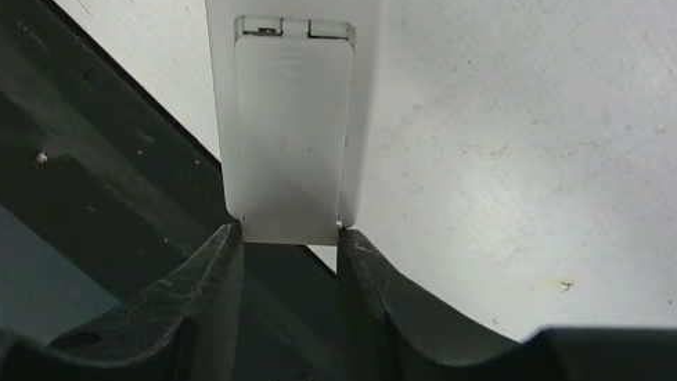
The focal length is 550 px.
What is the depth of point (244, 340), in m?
0.383
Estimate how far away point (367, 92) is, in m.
0.129
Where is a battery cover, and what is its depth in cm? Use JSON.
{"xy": [290, 121], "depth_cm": 13.6}
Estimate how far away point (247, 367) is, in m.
0.397
